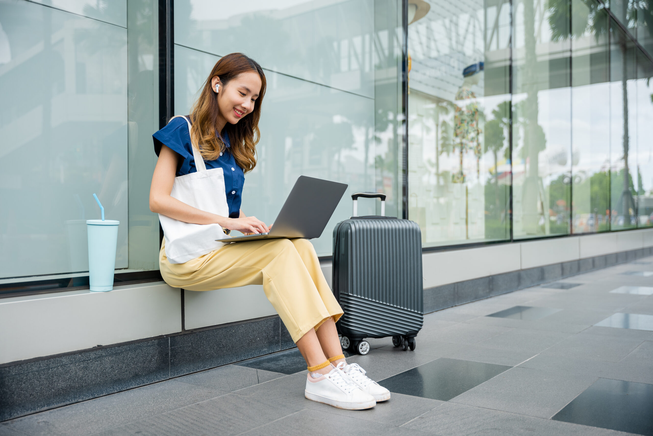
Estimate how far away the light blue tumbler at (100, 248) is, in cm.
207.0
